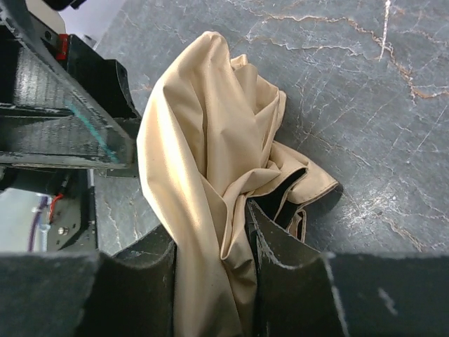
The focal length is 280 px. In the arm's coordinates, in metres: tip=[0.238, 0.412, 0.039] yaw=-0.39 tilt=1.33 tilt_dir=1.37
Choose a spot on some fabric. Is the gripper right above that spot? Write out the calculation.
Fabric: pixel (209, 152)
Spot straight below the gripper: (251, 212)
Error right in the picture ≈ 0.026 m, ignoring height (the point only appears left of the landing spot because of the viewpoint)
Error up in the picture ≈ 0.007 m
Picture right, in the arm's axes = (cos(yaw), sin(yaw)) = (cos(-0.39), sin(-0.39)) = (0.925, -0.380)
Picture up, in the arm's axes = (-sin(yaw), cos(yaw)) = (0.380, 0.925)
Move = error right · picture right + error up · picture up = 0.026 · (0.925, -0.380) + 0.007 · (0.380, 0.925) = (0.027, -0.003) m
New position = tip + move = (0.238, 0.412) + (0.027, -0.003) = (0.265, 0.409) m
Distance to move = √(0.027² + (-0.003)²) = 0.027 m
Lined up (within 0.02 m)? 0.027 ≥ 0.02, so no
